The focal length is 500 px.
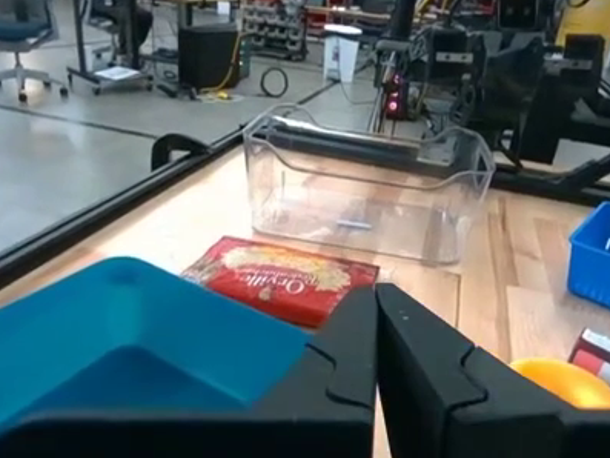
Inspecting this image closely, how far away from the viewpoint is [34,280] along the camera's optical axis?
1.402 ft

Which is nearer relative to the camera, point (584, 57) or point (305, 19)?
point (584, 57)

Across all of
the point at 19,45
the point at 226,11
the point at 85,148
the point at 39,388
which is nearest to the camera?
the point at 39,388

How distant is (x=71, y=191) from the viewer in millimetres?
2586

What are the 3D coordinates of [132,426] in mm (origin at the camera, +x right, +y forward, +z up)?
(-12, 36, -14)

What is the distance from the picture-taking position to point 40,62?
4.613 metres

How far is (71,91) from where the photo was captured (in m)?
4.307

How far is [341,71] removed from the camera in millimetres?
5291

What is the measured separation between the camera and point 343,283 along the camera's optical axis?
42.3 cm

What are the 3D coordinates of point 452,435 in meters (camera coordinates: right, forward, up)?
(0.018, 0.059, -0.025)

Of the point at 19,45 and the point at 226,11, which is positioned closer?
the point at 19,45

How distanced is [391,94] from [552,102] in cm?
35.7

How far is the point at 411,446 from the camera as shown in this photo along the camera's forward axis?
76 millimetres

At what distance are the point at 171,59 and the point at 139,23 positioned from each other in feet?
1.464

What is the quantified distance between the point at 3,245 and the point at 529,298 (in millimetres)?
2163

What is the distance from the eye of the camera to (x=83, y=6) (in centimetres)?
418.0

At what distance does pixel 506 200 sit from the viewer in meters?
0.685

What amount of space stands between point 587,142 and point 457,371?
1099 millimetres

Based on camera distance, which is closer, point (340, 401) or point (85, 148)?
point (340, 401)

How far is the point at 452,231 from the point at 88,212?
0.364 m

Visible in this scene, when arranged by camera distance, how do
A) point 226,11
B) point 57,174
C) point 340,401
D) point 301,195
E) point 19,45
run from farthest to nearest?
point 226,11 → point 19,45 → point 57,174 → point 301,195 → point 340,401

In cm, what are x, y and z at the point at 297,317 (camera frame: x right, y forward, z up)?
(-0.5, 39.5, -6.9)

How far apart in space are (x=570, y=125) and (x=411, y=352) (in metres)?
1.087
